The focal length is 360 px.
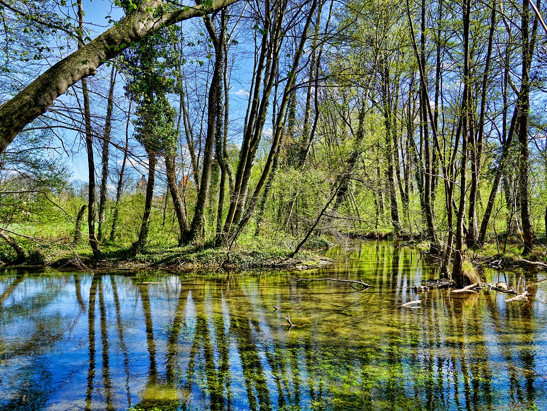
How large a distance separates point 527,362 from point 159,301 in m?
6.92

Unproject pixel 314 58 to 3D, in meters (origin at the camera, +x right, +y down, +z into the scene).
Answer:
(1.77, -6.36, 15.45)

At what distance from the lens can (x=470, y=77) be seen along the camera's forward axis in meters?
8.60

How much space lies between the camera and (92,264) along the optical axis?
13.7m

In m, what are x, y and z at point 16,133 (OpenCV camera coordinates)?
(-2.45, -0.69, 3.33)

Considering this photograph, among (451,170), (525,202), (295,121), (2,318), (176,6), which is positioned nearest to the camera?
(176,6)

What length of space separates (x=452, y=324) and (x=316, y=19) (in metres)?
13.9

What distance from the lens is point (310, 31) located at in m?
15.7

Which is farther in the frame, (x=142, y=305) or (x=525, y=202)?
(x=525, y=202)

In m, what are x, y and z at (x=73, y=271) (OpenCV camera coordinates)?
(-7.58, 2.50, 13.28)

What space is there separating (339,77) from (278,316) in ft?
30.0

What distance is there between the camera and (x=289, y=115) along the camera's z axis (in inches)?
760

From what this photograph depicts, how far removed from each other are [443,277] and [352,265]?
4.46 m

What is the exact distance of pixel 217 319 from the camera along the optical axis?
264 inches

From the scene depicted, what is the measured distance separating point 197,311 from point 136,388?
3.43 meters

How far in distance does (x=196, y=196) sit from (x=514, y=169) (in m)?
13.7

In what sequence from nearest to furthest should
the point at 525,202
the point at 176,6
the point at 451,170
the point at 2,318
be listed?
the point at 176,6 → the point at 2,318 → the point at 451,170 → the point at 525,202

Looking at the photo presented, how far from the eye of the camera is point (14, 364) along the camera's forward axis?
4.59 m

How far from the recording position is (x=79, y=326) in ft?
20.6

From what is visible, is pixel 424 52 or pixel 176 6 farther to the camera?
pixel 424 52

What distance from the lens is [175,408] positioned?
3.53m

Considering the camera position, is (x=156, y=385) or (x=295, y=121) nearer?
(x=156, y=385)

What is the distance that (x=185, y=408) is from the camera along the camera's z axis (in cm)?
353
